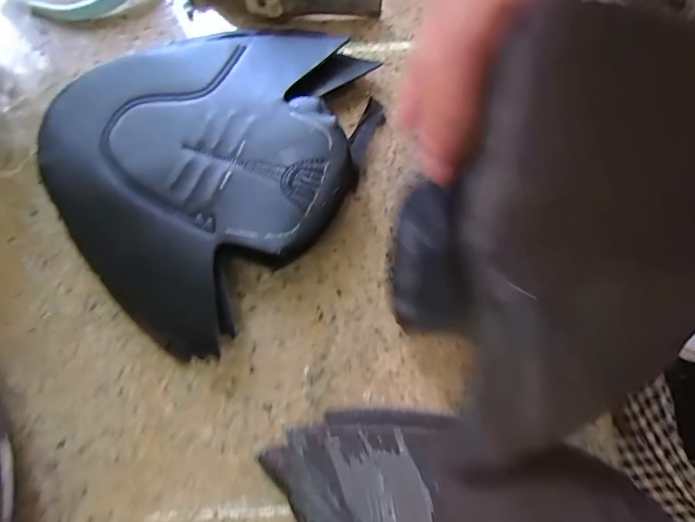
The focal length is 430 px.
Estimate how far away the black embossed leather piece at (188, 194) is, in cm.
25.8
